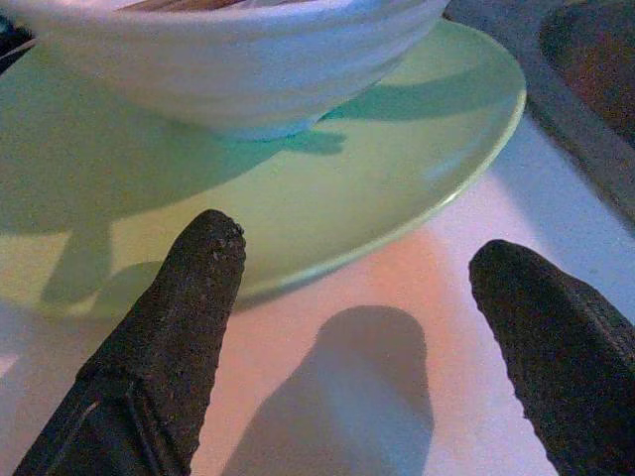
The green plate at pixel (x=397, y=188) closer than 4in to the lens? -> no
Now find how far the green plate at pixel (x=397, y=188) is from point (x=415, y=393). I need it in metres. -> 0.071m
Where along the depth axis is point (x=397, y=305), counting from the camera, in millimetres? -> 128mm
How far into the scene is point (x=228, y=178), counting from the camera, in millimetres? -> 152mm
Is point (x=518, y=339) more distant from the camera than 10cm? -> no
